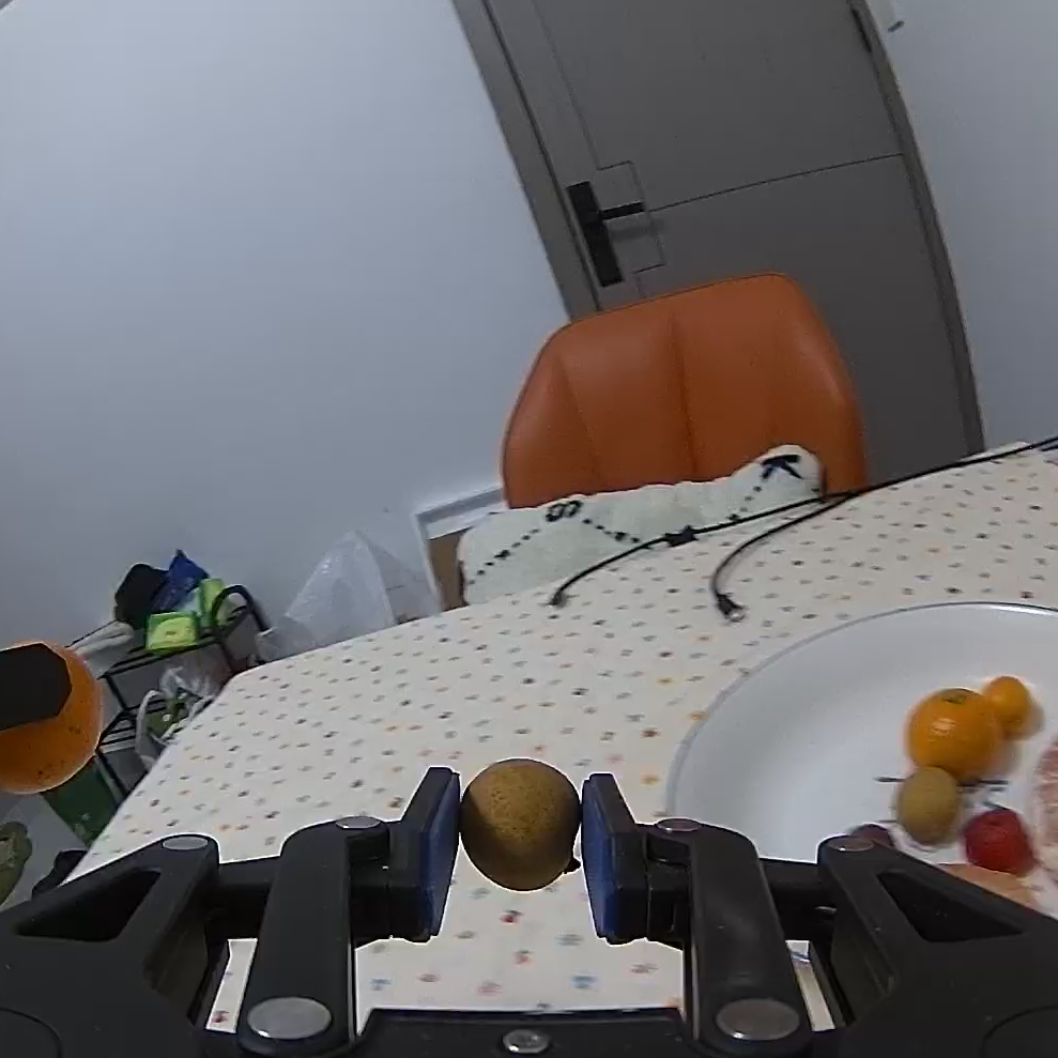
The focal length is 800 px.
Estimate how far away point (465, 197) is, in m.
1.596
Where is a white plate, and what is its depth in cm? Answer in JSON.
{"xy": [784, 762], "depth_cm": 32.4}
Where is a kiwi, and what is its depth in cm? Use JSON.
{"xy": [517, 806], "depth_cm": 12.3}
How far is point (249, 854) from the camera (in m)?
0.420
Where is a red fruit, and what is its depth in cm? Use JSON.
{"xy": [998, 844], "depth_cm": 22.5}
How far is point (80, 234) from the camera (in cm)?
166.9
